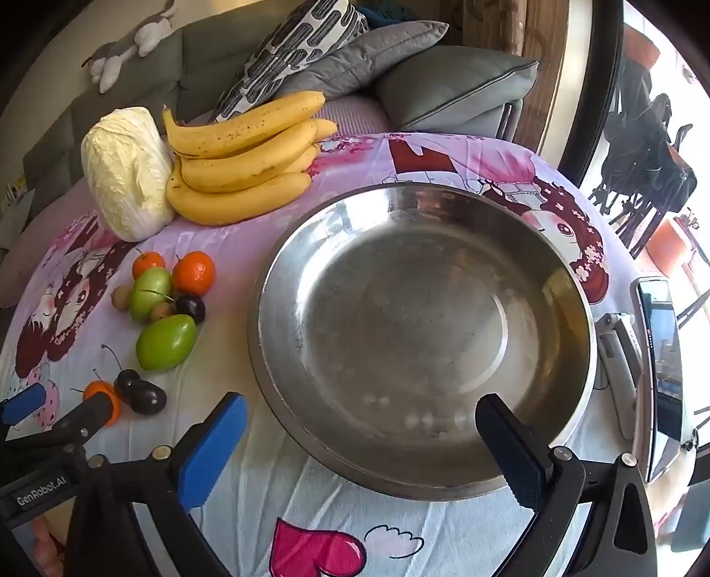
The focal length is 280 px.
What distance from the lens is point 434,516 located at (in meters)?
0.104

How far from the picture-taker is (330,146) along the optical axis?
0.378m

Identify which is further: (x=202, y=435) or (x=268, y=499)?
(x=268, y=499)

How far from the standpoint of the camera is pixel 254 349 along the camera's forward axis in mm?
144

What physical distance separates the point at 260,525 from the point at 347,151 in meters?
0.416

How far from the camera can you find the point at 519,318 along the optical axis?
181mm

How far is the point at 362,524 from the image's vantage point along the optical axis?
10.4cm

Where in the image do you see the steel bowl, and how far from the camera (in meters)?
(551, 276), 0.180 meters

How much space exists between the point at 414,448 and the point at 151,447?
180 millimetres

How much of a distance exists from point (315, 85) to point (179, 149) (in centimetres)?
37.0

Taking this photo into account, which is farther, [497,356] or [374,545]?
[497,356]

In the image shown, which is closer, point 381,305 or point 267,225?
point 381,305

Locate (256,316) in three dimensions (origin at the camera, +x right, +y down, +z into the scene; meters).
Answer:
(-0.059, 0.016, 0.157)

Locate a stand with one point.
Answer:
(618, 376)

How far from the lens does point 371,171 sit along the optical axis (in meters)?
0.315

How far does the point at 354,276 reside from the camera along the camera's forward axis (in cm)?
21.2

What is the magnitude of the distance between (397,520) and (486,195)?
31.5 cm

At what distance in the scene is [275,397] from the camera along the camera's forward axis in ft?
0.417

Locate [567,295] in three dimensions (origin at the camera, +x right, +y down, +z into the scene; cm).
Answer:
(16.2, 0.1, 16.4)
